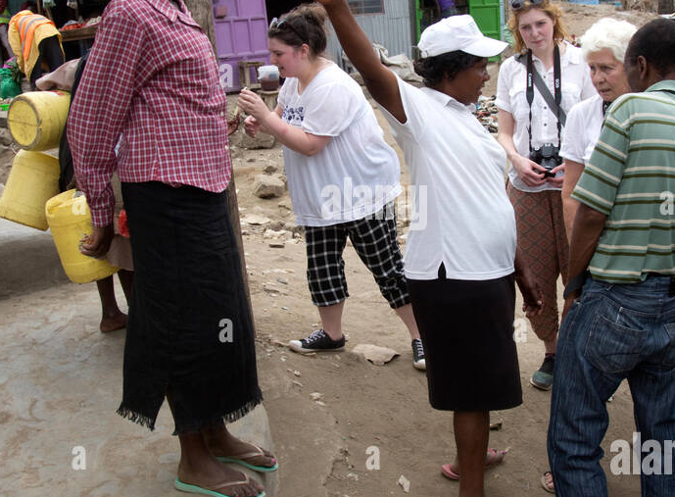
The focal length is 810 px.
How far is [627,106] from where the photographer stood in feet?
7.71

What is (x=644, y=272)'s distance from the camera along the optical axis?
93.1 inches

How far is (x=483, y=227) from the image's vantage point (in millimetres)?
2668

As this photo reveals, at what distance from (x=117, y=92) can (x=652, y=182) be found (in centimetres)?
157

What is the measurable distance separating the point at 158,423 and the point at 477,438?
48.9 inches

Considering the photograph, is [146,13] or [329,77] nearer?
[146,13]

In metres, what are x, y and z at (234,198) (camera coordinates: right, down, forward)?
(-0.41, -0.20, 3.31)

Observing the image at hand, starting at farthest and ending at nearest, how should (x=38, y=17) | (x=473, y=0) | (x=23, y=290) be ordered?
(x=473, y=0) > (x=38, y=17) > (x=23, y=290)

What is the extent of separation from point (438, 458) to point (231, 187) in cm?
146

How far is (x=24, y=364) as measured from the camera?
12.1 ft

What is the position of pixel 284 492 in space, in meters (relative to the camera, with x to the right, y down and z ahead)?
(-0.20, 0.91, 3.06)

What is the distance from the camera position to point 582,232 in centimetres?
243

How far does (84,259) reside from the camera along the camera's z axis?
3.60 metres

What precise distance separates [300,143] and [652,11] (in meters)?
31.7

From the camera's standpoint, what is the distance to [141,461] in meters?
2.91

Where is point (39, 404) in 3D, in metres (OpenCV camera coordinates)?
(-1.19, 0.63, 3.33)

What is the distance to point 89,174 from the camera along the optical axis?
2470 mm

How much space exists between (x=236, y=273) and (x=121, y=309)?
1818 mm

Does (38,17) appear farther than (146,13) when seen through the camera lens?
Yes

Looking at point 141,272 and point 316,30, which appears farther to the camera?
point 316,30

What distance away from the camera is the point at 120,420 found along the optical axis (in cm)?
320

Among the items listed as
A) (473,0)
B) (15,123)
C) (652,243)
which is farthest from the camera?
(473,0)

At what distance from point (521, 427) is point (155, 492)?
1826 mm
